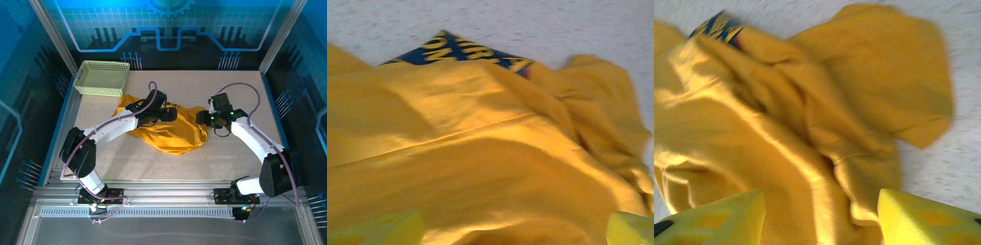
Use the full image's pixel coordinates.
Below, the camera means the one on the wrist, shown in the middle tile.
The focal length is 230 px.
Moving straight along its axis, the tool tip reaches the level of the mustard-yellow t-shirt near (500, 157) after 92 millimeters.
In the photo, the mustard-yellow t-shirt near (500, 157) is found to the left of the gripper.
